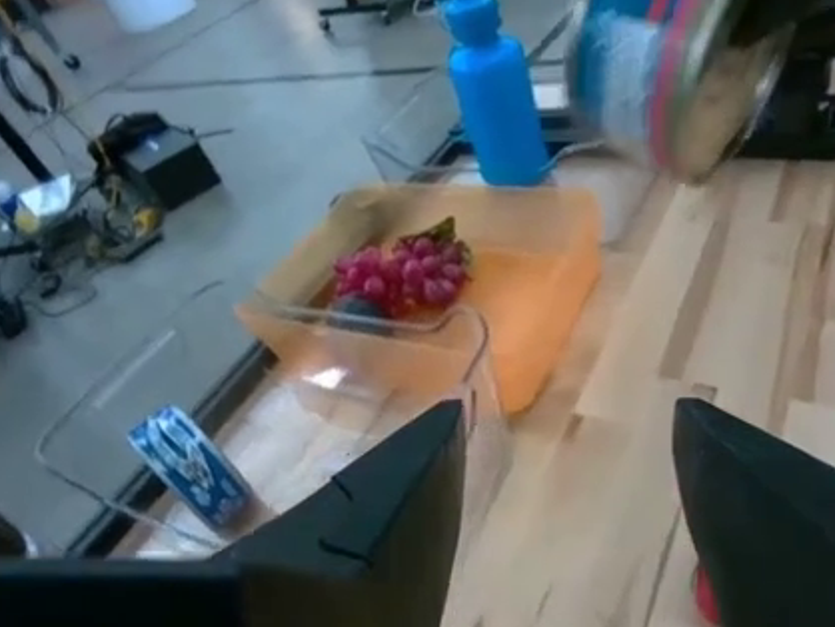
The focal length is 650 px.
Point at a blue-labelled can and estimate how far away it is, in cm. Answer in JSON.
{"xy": [186, 462], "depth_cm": 38.7}
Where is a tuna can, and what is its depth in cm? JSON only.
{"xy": [650, 16], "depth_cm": 20.3}
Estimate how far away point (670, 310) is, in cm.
49.1
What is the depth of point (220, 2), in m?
5.48
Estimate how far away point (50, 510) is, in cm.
173.5
